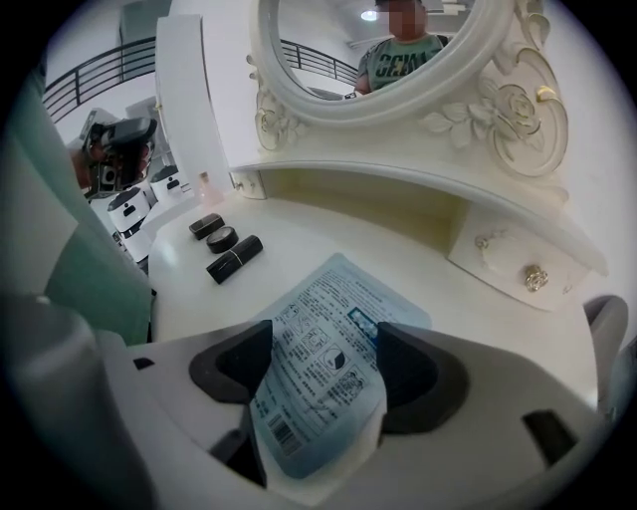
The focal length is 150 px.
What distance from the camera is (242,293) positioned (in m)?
0.148

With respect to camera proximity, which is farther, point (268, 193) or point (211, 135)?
point (211, 135)

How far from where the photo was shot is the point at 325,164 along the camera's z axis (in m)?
0.186

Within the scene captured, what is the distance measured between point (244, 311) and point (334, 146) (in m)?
0.329

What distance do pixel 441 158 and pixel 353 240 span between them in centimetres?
18.7

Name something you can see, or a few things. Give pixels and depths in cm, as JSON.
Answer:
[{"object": "square black compact", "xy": [207, 226], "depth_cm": 25.2}, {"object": "light-blue face-mask sachet", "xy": [326, 344], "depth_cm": 10.3}, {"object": "black lipstick", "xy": [236, 259], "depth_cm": 17.1}]

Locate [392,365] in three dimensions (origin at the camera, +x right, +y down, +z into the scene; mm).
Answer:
(37, 58, 62)

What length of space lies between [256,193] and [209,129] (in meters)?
0.744

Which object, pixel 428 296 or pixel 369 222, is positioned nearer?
pixel 428 296

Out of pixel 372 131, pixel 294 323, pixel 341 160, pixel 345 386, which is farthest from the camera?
pixel 372 131

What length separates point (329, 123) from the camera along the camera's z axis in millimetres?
235

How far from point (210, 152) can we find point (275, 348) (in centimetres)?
104.4

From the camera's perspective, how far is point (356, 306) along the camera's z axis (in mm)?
125

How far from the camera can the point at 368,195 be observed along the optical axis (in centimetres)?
28.7

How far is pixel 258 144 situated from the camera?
0.422 m

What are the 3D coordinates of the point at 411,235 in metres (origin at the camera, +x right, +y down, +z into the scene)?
(0.127, -0.022, 0.191)

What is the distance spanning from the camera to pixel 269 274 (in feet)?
0.542

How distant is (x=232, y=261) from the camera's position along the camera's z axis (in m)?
0.167
